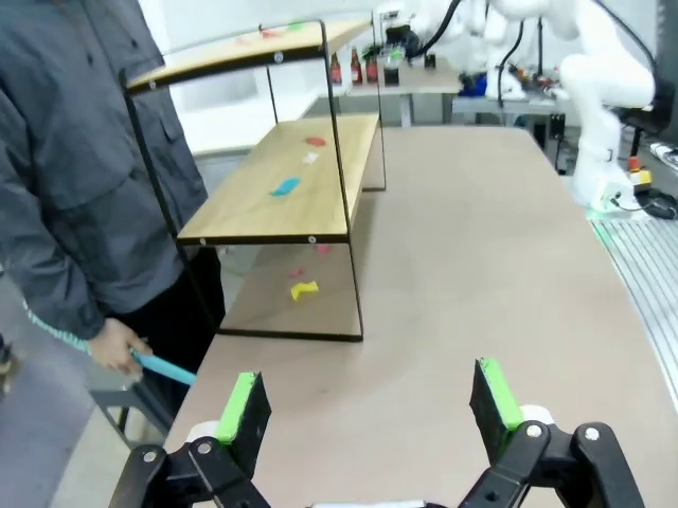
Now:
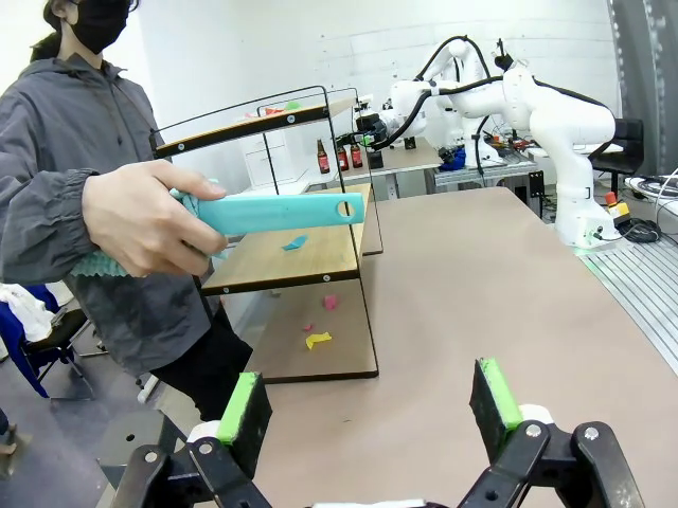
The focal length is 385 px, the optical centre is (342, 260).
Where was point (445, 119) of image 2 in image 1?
[469, 43]
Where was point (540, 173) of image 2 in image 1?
[562, 116]
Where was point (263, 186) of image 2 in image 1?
[266, 99]
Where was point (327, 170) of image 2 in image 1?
[340, 83]
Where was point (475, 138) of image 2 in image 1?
[498, 68]
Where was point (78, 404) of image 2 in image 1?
hidden
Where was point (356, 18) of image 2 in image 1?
out of view
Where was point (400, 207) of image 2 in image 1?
[410, 139]
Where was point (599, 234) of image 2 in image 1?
[616, 200]
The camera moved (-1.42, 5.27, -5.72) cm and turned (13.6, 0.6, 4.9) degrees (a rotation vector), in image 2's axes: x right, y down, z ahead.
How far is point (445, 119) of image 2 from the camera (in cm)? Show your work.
In image 1: (469, 43)
Lens distortion: too large to triangulate
Estimated depth ≈ 285.1 cm
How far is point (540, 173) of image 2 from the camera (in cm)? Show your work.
In image 1: (562, 116)
Lens distortion: too large to triangulate
Estimated depth ≈ 196.0 cm
